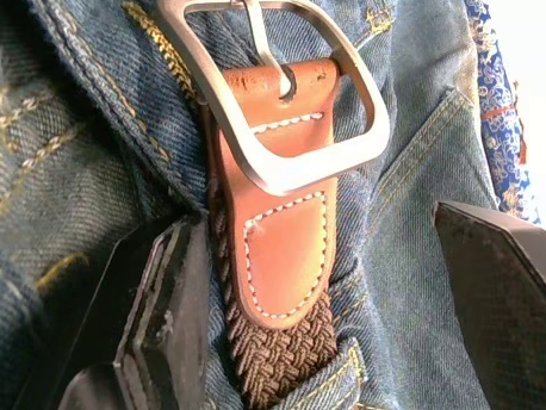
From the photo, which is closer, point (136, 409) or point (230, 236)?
point (136, 409)

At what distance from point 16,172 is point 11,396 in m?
0.034

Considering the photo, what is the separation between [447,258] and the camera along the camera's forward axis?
10.2 centimetres

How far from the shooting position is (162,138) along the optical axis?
0.288ft

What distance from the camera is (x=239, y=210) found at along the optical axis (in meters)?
0.093

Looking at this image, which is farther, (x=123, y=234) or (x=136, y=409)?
(x=123, y=234)

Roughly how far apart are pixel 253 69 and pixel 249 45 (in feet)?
0.057

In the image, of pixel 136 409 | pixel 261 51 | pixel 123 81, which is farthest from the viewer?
pixel 261 51

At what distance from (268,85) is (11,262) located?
57 mm

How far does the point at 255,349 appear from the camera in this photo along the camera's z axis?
0.331 feet

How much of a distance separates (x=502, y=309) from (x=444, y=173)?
0.125m

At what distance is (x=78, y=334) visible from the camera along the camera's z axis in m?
0.061

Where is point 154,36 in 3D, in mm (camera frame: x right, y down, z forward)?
(-22, -32, 88)

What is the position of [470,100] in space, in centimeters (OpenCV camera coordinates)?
(8.8, -4.6, 21.2)

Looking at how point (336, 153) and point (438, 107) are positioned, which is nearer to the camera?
point (336, 153)

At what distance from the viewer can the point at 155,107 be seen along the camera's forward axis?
87 millimetres

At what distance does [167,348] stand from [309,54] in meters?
0.099

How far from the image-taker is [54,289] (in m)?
0.073

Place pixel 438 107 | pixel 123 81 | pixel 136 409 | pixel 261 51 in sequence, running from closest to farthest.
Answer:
pixel 136 409
pixel 123 81
pixel 261 51
pixel 438 107

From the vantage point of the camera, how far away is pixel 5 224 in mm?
70

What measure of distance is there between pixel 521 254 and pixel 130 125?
0.068 metres

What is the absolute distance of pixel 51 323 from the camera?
7.0 centimetres

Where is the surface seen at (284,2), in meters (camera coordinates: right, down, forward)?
(0.003, -0.049, 0.116)
